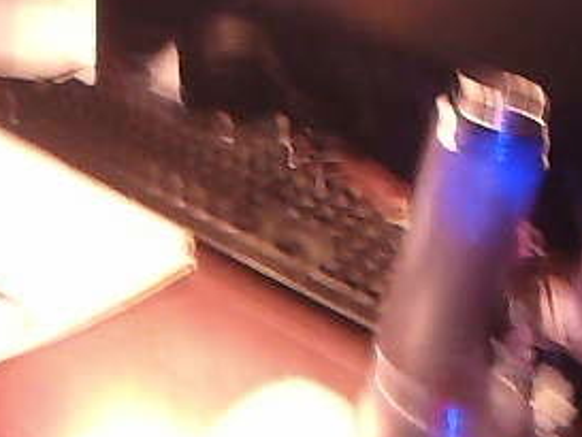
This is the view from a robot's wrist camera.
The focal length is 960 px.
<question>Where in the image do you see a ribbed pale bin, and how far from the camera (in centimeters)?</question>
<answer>I can't tell, because I don't see any ribbed pale bin.</answer>
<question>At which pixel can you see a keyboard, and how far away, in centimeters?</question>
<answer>(229, 188), 80.1 cm</answer>
